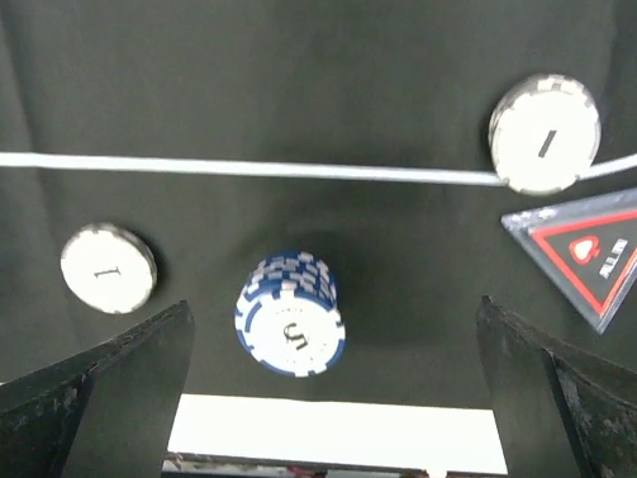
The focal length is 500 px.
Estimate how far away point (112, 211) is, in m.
0.215
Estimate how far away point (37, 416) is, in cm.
7.6
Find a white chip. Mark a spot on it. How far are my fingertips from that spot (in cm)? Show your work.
Where the fingertips would meet: pixel (333, 315), depth ~ 14.9 cm
White chip: pixel (107, 265), depth ~ 21.6 cm
Ahead = object depth - fingertip depth = 21.6 - 14.9 = 6.7 cm
Right of the fingertips ~ -10.2 cm
Down from the fingertips ~ -1.3 cm
Straight-line distance = sqrt(ahead**2 + right**2 + down**2) = sqrt(6.7**2 + (-10.2)**2 + (-1.3)**2) = 12.3 cm
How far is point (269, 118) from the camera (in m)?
0.197
